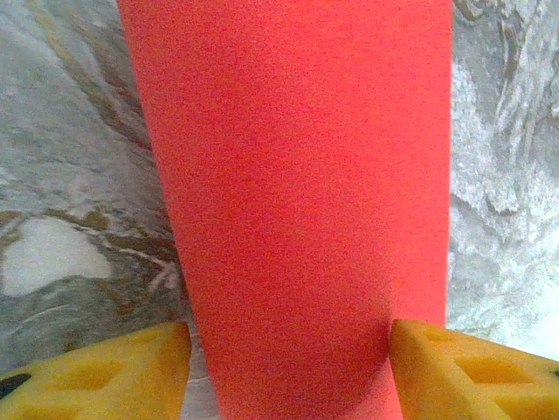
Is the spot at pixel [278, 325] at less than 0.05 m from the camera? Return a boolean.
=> false
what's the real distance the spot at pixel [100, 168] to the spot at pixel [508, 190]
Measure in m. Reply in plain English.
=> The distance of the spot at pixel [100, 168] from the spot at pixel [508, 190] is about 0.201 m.
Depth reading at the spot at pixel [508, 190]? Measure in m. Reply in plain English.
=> The estimated depth of the spot at pixel [508, 190] from the camera is 0.190 m.
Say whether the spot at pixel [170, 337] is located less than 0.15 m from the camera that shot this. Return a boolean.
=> true
